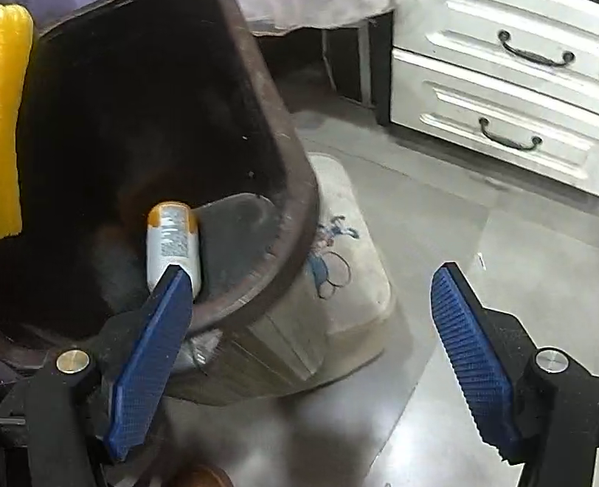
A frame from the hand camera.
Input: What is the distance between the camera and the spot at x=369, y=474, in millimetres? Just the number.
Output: 621
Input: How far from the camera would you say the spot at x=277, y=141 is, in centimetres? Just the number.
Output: 22
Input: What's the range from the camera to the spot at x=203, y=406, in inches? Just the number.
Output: 27
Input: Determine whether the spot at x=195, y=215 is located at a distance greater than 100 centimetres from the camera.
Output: Nope.
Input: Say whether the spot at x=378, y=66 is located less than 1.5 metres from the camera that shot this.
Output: Yep.
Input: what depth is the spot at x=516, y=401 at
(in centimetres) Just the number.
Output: 7
